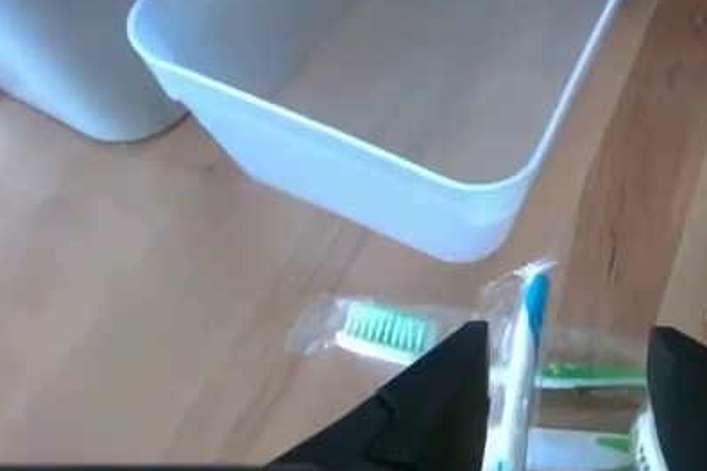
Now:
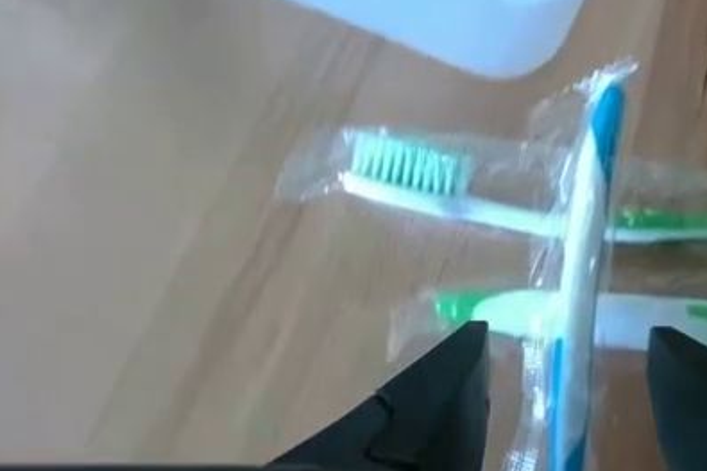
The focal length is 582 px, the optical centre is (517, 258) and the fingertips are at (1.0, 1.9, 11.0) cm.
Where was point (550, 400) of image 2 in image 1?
out of view
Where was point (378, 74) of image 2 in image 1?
[365, 256]
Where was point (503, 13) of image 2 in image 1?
[460, 228]
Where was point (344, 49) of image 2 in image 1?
[339, 236]
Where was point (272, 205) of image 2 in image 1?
[277, 355]
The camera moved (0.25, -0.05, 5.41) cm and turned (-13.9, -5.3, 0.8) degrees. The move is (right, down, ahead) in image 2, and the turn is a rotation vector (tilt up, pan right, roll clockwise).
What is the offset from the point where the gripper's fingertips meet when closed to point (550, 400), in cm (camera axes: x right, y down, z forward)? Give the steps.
Match in image 1: out of view, so can't triangulate
Estimated depth ~ 14.2 cm
Right of the camera = (x - centre x) * depth / focal length = (550 - 517) * 14.2 / 582 = 0.8 cm
Down from the camera = (y - centre y) * depth / focal length = (400 - 258) * 14.2 / 582 = 3.5 cm
From the fingertips = (right, down, depth) - fingertips = (0.8, 3.5, 14.2) - (1.0, 1.9, 11.0) = (-0.2, 1.6, 3.2) cm
Would closing now pinch that exact spot? no
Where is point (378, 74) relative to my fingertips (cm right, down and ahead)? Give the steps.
Match in image 1: (365, 256)
Lens distortion: small
Without the rotation = (365, 256) rotated by (13.9, 5.3, -0.8) degrees = (417, 115)
Parallax in y = 115 - 74 = 41 px
Pixels from centre = 115 - 258 = -143 px
Depth = (focal length * move down - pixels from centre * move ahead) / parallax = (582 * (-0.05) - (-143) * 5.41) / 41 = (-29.1 - (-773.63)) / 41 = 744.53 / 41 = 18.2 cm
Right of the camera = (x - centre x) * depth / focal length = (378 - 517) * 18.2 / 582 = -4.3 cm
Down from the camera = (y - centre y) * depth / focal length = (74 - 258) * 18.2 / 582 = -5.8 cm
From the fingertips = (right, down, depth) - fingertips = (-4.3, -5.8, 18.2) - (1.0, 1.9, 11.0) = (-5.3, -7.7, 7.2) cm
Would closing now pinch that exact spot? no
